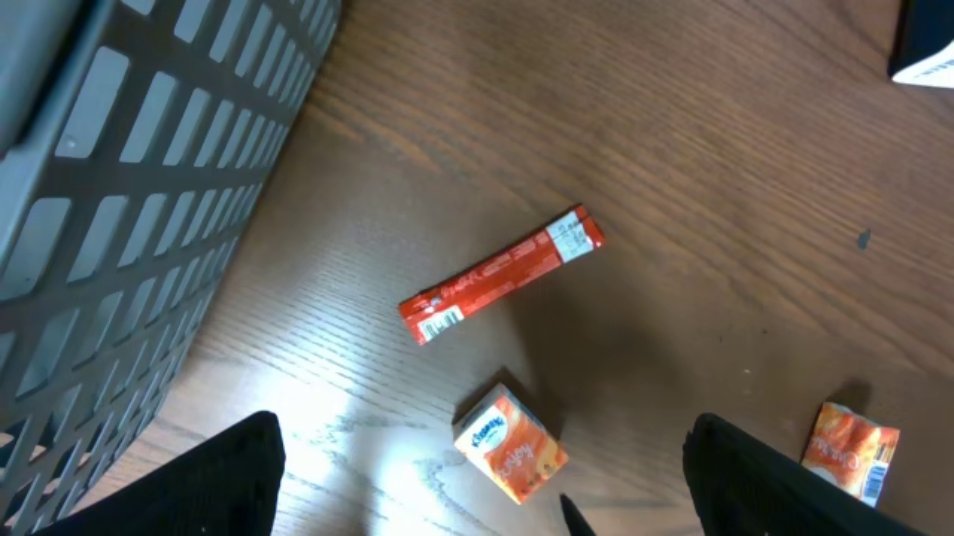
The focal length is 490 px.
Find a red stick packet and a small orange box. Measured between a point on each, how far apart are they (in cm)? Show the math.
Red stick packet: at (571, 237), depth ≈ 35.8 cm
Small orange box: at (504, 441), depth ≈ 35.6 cm
Offset across the image ≈ 15.8 cm
Depth offset = 35.8 − 35.6 = 0.2 cm
Straight-line distance = √(offset across the image² + depth offset²) = √(15.8² + 0.2²) = 15.8 cm
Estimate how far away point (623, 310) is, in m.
0.379
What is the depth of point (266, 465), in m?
0.093
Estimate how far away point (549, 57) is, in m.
0.344
